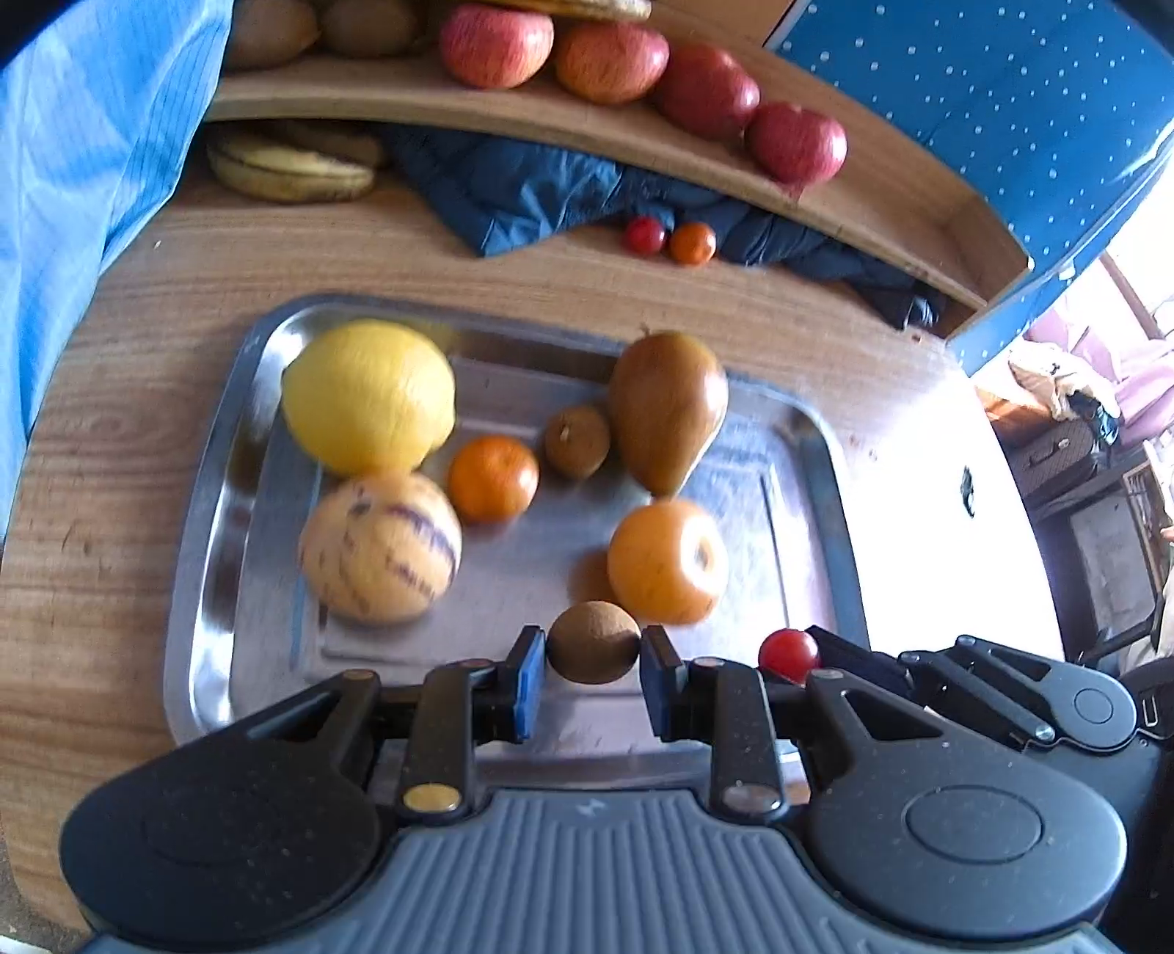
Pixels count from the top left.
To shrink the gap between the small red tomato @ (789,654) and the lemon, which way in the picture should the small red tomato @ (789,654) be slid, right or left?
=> left
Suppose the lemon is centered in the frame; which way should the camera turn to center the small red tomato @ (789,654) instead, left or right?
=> right
